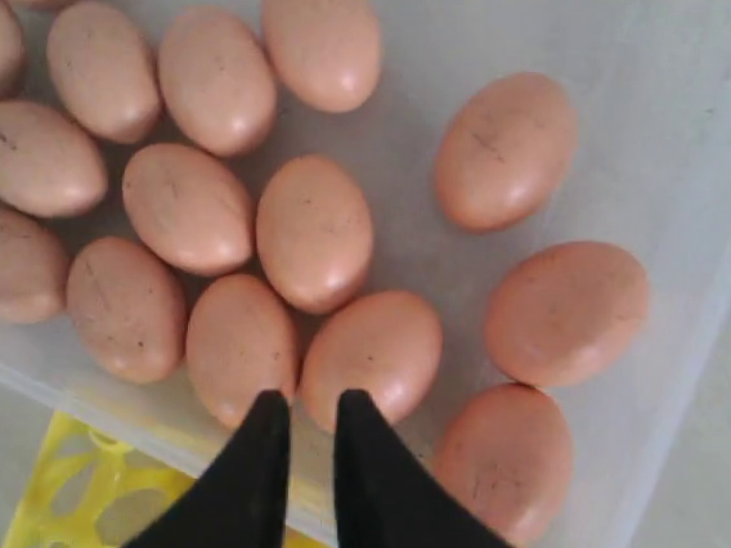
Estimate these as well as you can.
Q: How far sideways must you move the gripper to be aligned with the tray located at (83, 435)?
A: Left 3.4 in
Q: Along the gripper frame's vertical axis, how far is the eggs located at (314, 233) from where the gripper points?
A: Up 0.4 in
Q: How far forward until the jaws are level with the tray located at (83, 435)?
A: 4.0 in
